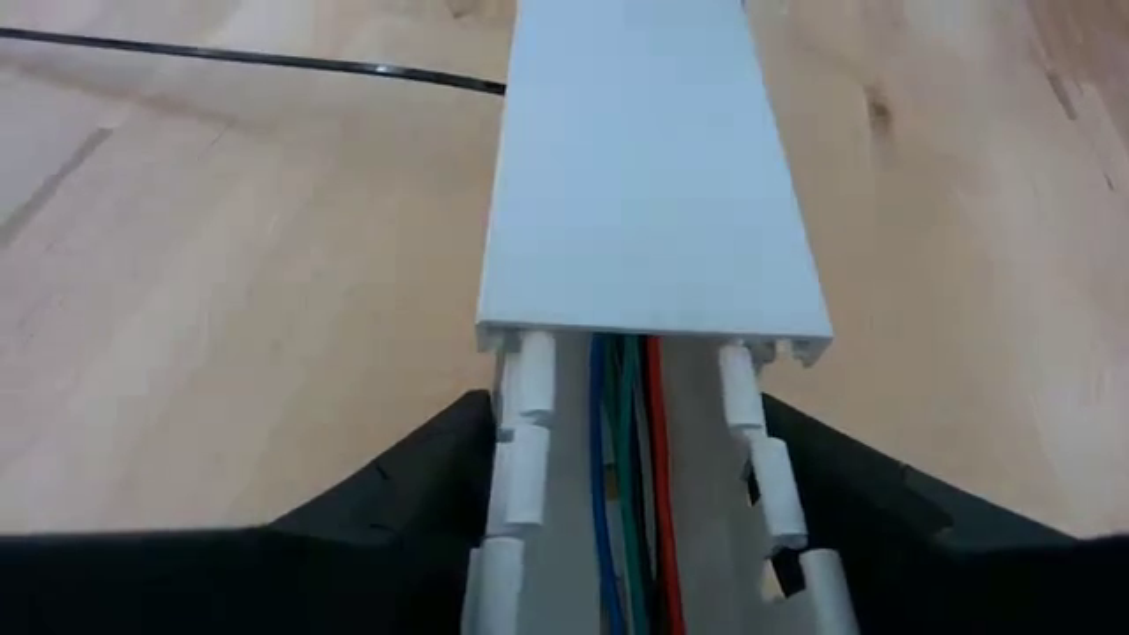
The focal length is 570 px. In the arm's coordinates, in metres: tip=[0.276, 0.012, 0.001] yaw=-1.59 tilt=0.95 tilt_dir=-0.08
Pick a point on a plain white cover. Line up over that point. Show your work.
Plain white cover: at (648, 240)
Where the gripper would land: (622, 421)
Error right in the picture ≈ 0.001 m
Error up in the picture ≈ 0.020 m
Picture right, in the arm's axes = (cos(yaw), sin(yaw)) = (cos(-1.59), sin(-1.59)) = (-0.019, -1.000)
Picture up, in the arm's axes = (-sin(yaw), cos(yaw)) = (1.000, -0.019)
Move = error right * picture right + error up * picture up = 0.001 * (-0.019, -1.000) + 0.020 * (1.000, -0.019) = (0.020, -0.001) m
New position = tip + move = (0.276, 0.012) + (0.020, -0.001) = (0.296, 0.011) m
Distance to move = sqrt(0.020^2 + (-0.001)^2) = 0.02002 m
Lined up to begin with (within 0.02 m)? 0.02002 >= 0.02, so no
